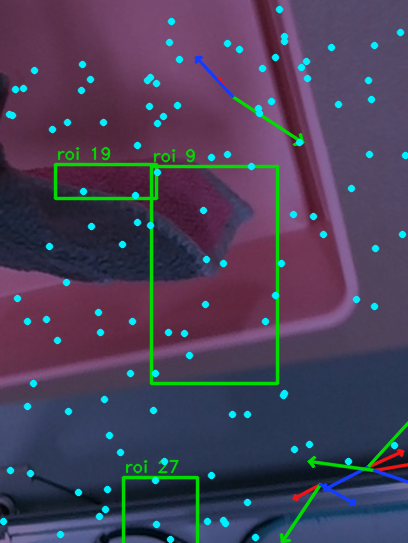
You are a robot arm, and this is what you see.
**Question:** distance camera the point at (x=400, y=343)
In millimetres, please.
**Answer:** 334

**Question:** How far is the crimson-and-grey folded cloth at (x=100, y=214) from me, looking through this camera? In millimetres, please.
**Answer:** 147

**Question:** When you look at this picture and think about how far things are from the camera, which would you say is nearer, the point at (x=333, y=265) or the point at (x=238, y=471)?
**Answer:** point at (x=333, y=265)

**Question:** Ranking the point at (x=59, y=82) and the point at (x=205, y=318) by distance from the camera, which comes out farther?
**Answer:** point at (x=59, y=82)

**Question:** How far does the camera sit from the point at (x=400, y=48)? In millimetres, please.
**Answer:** 286

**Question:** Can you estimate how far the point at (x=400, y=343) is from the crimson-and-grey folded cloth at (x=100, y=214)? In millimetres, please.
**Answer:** 234

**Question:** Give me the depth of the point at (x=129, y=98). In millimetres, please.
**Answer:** 311

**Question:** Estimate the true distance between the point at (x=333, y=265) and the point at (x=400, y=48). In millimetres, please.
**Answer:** 114

